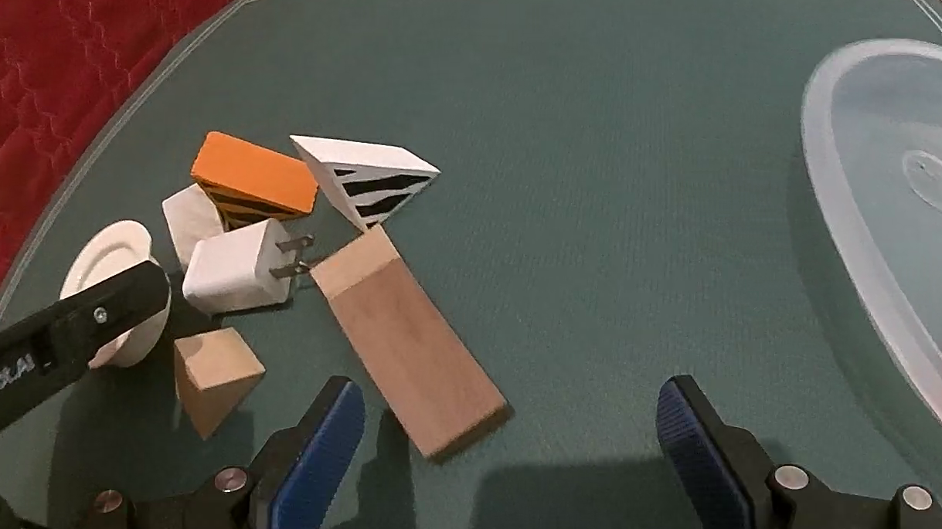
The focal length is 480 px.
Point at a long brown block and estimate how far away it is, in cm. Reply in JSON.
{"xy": [436, 388], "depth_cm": 12.2}
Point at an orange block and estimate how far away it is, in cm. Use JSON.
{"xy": [251, 182], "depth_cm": 17.9}
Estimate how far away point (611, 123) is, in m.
0.196
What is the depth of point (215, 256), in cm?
15.7
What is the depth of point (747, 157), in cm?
17.4
